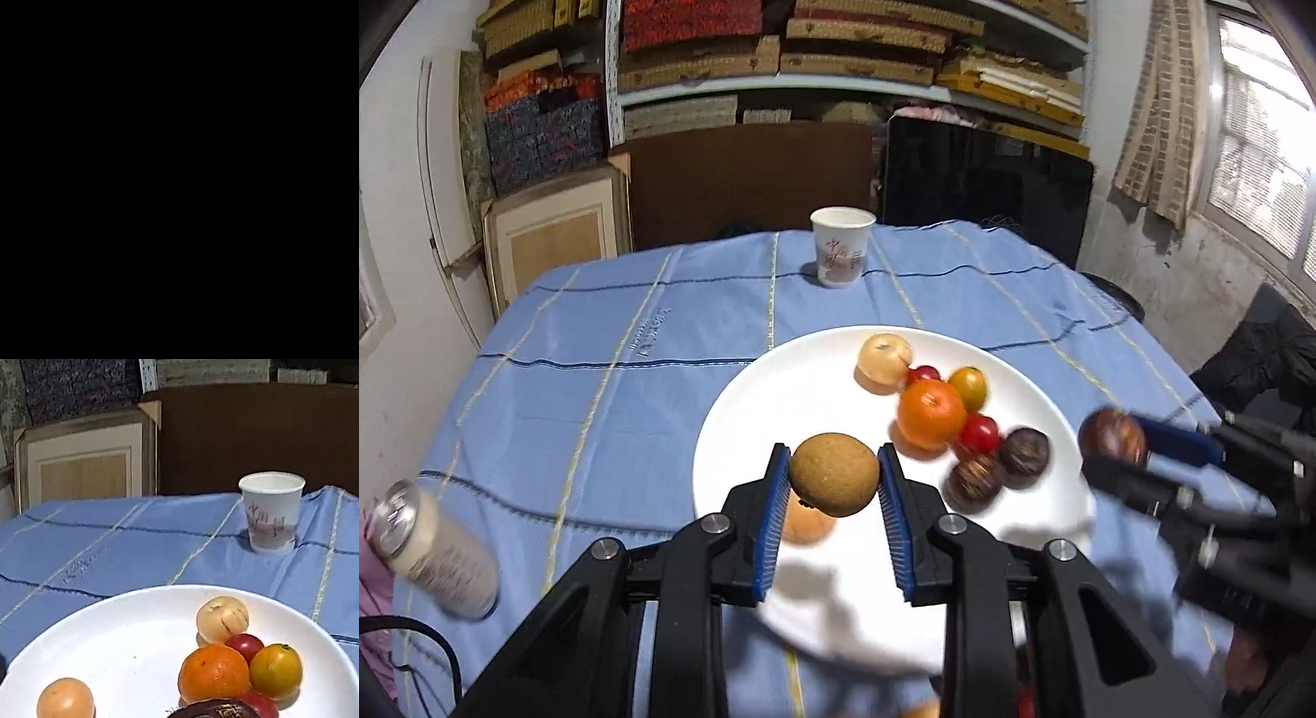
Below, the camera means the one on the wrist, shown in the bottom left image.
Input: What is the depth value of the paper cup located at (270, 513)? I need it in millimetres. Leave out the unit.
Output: 426
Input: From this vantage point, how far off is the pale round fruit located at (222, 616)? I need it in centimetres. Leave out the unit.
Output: 29.0
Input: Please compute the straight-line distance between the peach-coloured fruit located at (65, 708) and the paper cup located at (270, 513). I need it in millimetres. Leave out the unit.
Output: 294
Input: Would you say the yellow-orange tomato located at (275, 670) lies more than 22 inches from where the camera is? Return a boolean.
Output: false
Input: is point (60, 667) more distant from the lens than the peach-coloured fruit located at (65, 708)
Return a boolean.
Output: true
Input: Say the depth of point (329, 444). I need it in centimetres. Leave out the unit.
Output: 117.3
